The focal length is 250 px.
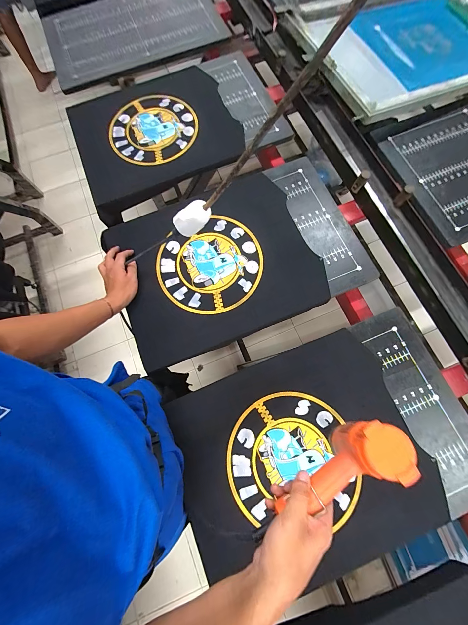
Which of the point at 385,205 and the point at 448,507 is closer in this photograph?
the point at 448,507

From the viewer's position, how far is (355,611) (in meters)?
0.475

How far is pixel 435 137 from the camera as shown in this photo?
28.16 inches

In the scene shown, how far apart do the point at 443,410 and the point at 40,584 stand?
674 millimetres

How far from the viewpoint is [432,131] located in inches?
28.37

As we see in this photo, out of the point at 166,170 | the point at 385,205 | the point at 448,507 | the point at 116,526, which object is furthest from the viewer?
the point at 166,170

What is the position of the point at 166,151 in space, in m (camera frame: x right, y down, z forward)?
(-0.203, -0.483, 0.752)

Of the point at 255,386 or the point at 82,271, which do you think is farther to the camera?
the point at 82,271

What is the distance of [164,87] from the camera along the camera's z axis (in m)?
0.830

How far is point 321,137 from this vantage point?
706 mm

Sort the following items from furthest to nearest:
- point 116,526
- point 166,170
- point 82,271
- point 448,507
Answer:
point 82,271 > point 166,170 > point 448,507 > point 116,526

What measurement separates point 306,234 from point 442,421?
510 millimetres

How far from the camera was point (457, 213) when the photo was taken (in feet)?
2.138

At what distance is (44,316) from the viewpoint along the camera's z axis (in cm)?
46.0

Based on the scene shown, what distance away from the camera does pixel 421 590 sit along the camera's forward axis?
0.451 m

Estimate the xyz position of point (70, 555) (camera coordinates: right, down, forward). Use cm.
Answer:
(-14.4, 21.3, 22.0)

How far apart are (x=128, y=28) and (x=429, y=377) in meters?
1.531

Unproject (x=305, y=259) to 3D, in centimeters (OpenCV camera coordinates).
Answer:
(18.2, -13.6, 64.0)

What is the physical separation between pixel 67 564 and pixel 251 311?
0.478 m

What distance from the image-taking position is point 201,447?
528 mm

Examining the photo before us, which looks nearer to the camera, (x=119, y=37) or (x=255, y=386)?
(x=255, y=386)

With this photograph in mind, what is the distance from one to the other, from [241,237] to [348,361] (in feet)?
1.296

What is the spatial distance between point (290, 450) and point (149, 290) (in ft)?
1.604
